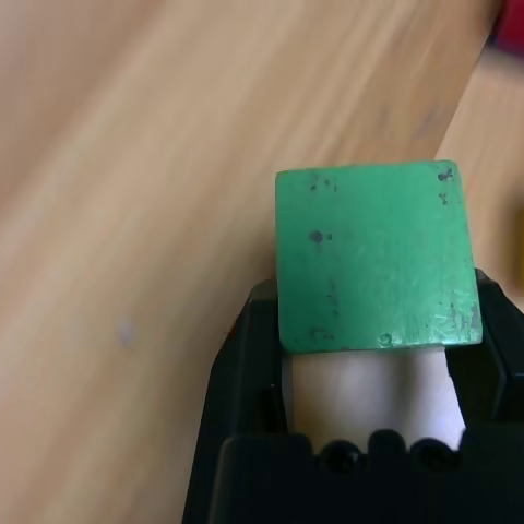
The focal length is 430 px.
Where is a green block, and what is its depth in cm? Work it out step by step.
Position in the image: (377, 273)
Edge pixels: (278, 263), (470, 252)
Size in pixels = sqrt((470 - 278)**2 + (263 - 252)**2) = 192 px
Physical size ~ 3.9 cm
Distance = focal length * physical size / size in pixels = 430 * 3.9 / 192 = 8.7 cm
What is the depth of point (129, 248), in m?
0.16
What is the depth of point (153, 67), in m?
0.18
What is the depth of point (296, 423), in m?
0.14
